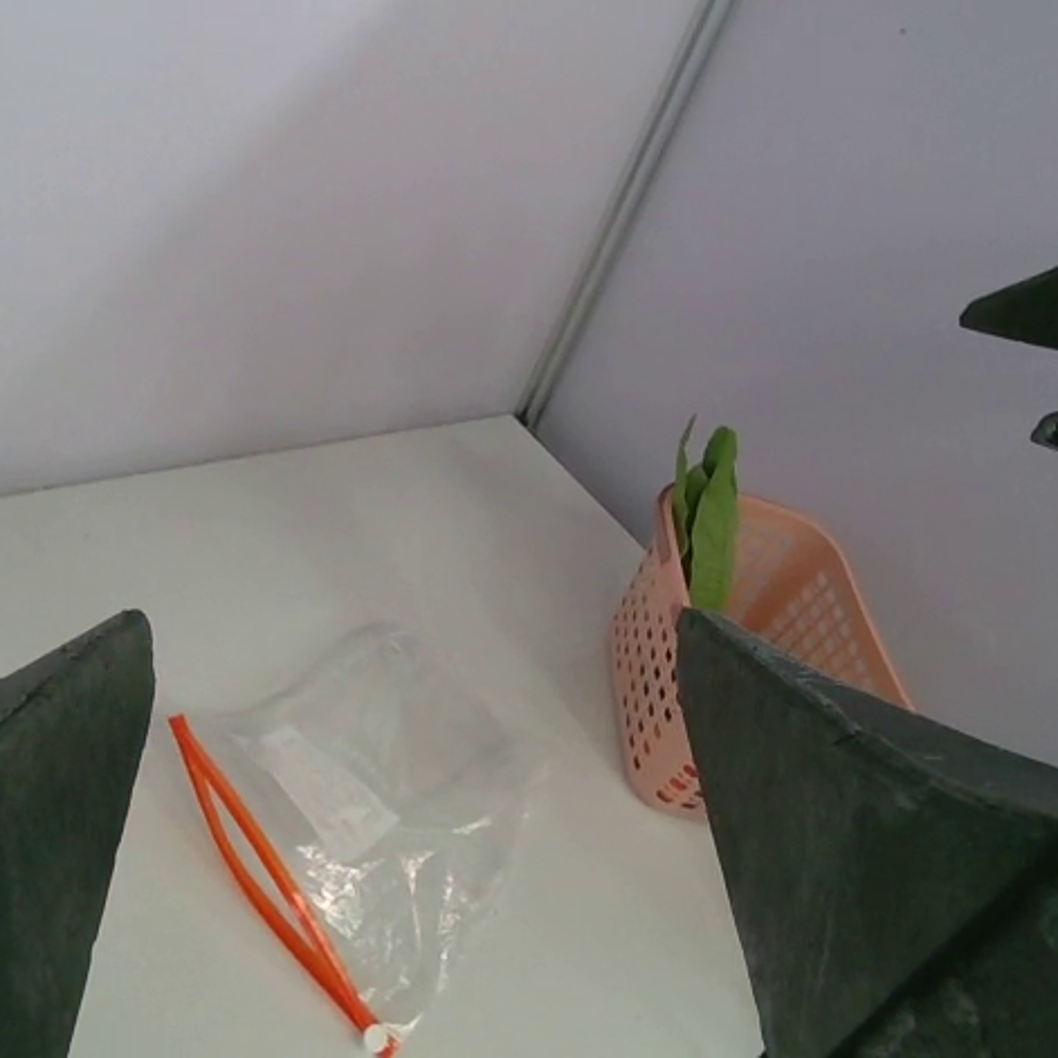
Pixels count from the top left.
### What would the white label at column 347, row 816 measure tip to tip (inches)? A rough figure will do. Use a full sentence.
The maximum extent of the white label at column 347, row 816 is roughly 4 in.

### Tell me the distance from the viewpoint to the white label at column 347, row 816. In inches, please. A rough figure will do. Use a full sentence.
Looking through the camera, the white label at column 347, row 816 is about 23 in away.

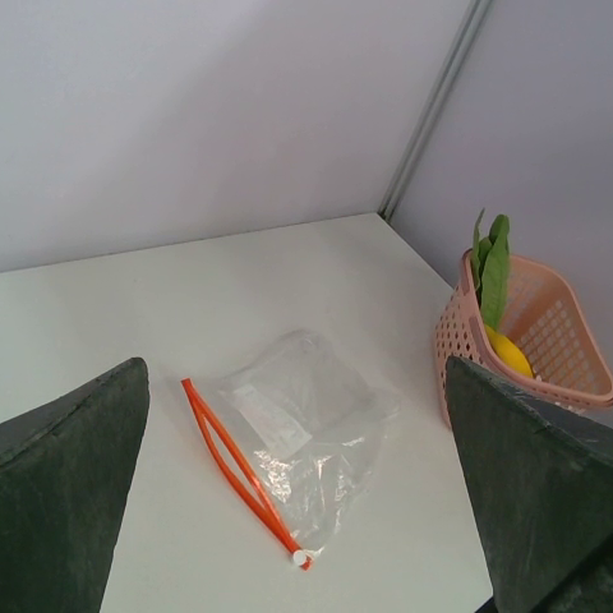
### Tell me the distance from the viewpoint to the white label at column 276, row 427. In inches, please. A rough figure will do. Use a full sentence.
Looking through the camera, the white label at column 276, row 427 is about 24 in away.

